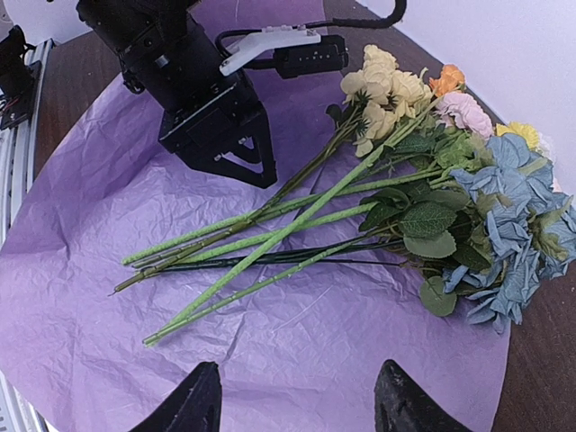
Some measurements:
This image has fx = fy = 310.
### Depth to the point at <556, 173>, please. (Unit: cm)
38.1 cm

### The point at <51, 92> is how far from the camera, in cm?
38.4 cm

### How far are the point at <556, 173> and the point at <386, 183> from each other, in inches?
14.0 in

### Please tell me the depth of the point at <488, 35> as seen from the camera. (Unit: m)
0.394 m

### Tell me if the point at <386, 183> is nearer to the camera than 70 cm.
Yes

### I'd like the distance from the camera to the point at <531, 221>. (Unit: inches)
8.8 in

